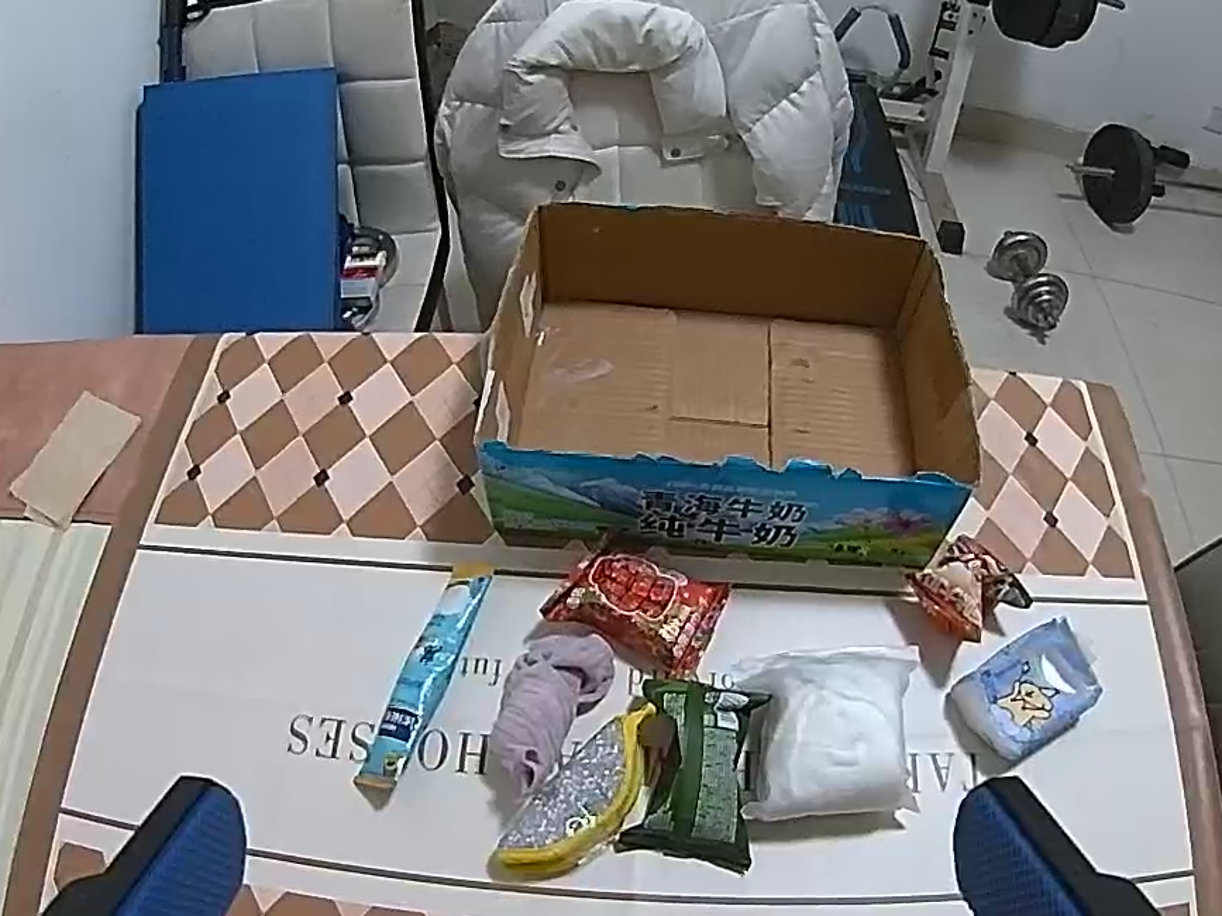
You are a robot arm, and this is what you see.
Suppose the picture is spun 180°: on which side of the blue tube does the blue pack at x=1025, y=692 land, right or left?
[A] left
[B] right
A
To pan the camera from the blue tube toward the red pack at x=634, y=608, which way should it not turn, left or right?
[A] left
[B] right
A
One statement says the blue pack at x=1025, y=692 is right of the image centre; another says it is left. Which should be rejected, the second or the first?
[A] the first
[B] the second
B
